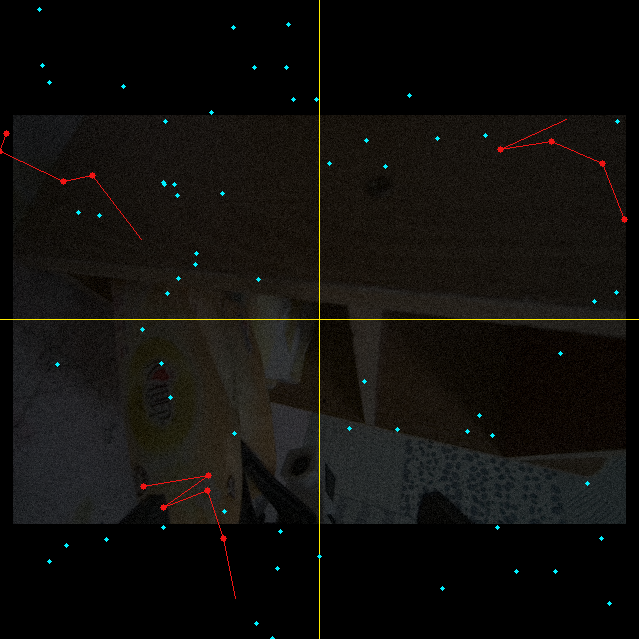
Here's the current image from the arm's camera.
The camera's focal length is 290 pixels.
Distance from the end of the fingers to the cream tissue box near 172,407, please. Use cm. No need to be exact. 7 centimeters.
